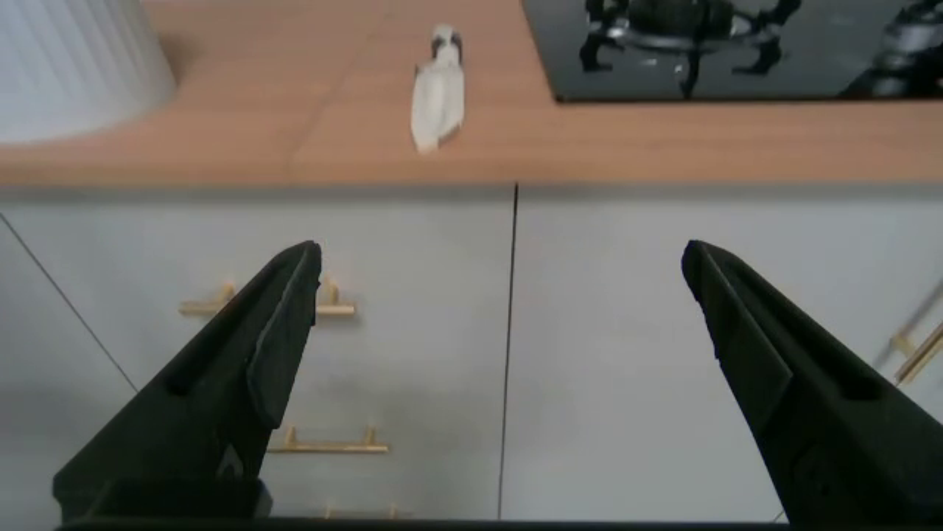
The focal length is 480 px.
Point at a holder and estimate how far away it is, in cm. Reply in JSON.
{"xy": [74, 65], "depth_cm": 33.7}
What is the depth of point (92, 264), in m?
0.41
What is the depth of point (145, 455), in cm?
6.4
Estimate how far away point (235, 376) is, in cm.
8.1
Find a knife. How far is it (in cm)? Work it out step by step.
Location: (439, 96)
Edges: (413, 88), (464, 88)
Apparent size = 464 - 413 = 51 px
Physical size ≈ 3.8 cm
Depth = focal length · physical size / apparent size = 480 · 3.8 / 51 = 35.8 cm
